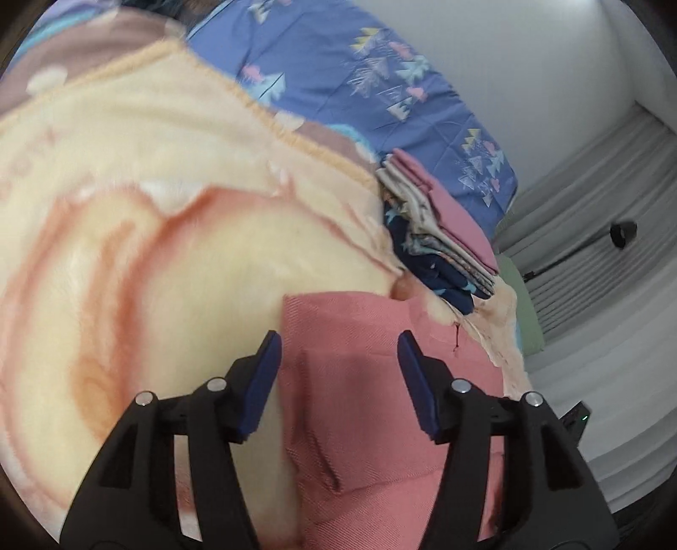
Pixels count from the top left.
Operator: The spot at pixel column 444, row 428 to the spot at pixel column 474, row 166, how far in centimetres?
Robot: 118.0 cm
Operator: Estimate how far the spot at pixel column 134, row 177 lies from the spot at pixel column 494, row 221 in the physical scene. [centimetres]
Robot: 135.9 cm
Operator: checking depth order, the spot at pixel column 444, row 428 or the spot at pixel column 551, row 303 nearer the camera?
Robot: The spot at pixel column 444, row 428
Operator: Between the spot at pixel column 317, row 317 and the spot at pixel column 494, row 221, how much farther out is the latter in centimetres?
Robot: 93.2 cm
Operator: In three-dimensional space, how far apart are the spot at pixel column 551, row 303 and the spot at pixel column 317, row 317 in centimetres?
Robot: 137.8 cm
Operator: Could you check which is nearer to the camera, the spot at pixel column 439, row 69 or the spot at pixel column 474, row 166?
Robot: The spot at pixel column 439, row 69
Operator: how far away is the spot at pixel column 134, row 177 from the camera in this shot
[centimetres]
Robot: 14.1 cm
